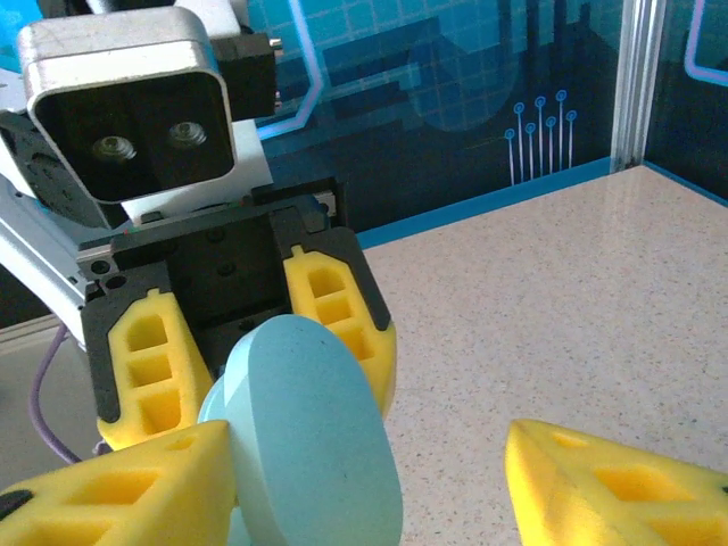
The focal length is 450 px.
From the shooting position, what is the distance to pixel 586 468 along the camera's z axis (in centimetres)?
6.9

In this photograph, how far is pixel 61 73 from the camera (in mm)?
92

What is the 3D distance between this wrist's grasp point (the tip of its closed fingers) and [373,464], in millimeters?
9

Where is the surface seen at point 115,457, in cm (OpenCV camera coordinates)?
(-4.1, 3.0, 7.3)

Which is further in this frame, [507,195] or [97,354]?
[507,195]

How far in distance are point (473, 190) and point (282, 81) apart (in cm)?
37.4

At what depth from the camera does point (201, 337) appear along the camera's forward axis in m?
0.168

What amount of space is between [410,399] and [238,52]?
41.8cm

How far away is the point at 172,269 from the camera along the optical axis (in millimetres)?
153

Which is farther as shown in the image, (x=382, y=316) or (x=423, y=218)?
(x=423, y=218)

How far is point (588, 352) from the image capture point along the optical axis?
47.4cm

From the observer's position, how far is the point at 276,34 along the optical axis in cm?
61.2

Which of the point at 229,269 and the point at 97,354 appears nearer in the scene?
the point at 97,354

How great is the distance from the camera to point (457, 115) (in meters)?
0.721

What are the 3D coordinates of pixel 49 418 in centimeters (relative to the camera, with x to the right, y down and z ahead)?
(-42.5, 18.9, 59.1)

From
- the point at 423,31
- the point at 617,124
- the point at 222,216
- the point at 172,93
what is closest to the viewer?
the point at 172,93

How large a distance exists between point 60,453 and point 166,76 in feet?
1.263

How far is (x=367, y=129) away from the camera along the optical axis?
0.707 metres

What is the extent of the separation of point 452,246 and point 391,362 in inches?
22.62

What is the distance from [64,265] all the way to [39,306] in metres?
0.488

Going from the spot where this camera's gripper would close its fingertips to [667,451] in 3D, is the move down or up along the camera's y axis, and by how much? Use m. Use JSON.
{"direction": "down", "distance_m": 0.113}

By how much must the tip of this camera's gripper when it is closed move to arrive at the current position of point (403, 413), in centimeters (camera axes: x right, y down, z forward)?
(3.8, 10.8, 37.4)

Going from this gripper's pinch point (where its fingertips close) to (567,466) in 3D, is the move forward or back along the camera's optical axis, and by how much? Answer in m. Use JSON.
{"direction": "back", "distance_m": 0.024}

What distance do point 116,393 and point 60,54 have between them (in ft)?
0.268

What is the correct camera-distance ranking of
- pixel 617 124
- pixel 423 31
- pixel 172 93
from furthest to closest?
pixel 617 124, pixel 423 31, pixel 172 93

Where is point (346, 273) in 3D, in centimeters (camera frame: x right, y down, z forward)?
(-0.6, -0.1, 14.2)

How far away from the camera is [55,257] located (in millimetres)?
395
